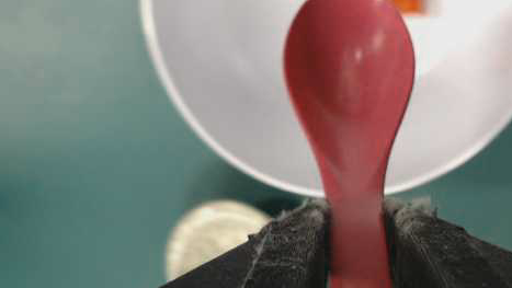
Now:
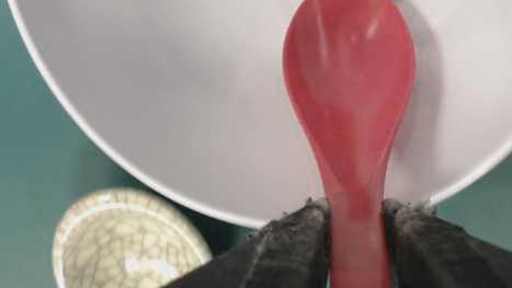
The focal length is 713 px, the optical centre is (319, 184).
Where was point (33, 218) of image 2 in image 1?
[154, 228]
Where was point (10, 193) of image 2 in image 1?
[138, 208]
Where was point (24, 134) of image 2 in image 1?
[151, 159]
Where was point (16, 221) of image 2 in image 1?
[142, 232]
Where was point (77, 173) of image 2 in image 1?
[190, 189]
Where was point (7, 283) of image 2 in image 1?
[131, 285]
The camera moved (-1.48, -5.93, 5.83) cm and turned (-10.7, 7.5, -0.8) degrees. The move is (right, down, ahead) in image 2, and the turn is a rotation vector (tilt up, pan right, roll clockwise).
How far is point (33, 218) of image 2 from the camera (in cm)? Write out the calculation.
Match in image 1: (154, 228)
Lens distortion: small
Corrected for the turn = (154, 228) rotated by (10.7, -7.5, 0.8) degrees = (51, 90)
Disparity in y = 90 - 218 = -128 px
Pixels from centre = 90 - 184 = -94 px
Depth = (focal length * move down - pixels from centre * move ahead) / disparity = (713 * (-5.93) - (-94) * 5.83) / (-128) = (-4228.09 - (-548.02)) / (-128) = -3680.07 / (-128) = 28.8 cm
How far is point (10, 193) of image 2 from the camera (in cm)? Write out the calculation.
Match in image 1: (138, 208)
Lens distortion: small
Corrected for the turn = (138, 208) rotated by (10.7, -7.5, 0.8) degrees = (32, 69)
Disparity in y = 69 - 193 = -124 px
Pixels from centre = 69 - 184 = -115 px
Depth = (focal length * move down - pixels from centre * move ahead) / disparity = (713 * (-5.93) - (-115) * 5.83) / (-124) = (-4228.09 - (-670.45)) / (-124) = -3557.64 / (-124) = 28.7 cm
